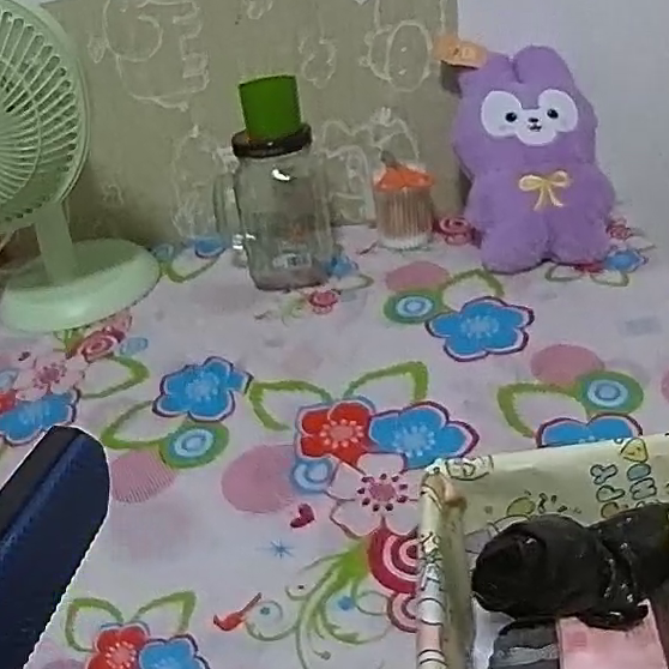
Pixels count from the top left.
### Would panning the wrist camera slightly right bring the purple plush rabbit nearer the image centre?
A: no
B: yes
B

### If the image were cropped to keep only x < width / 2, would the purple plush rabbit be cut out?
A: yes
B: no
A

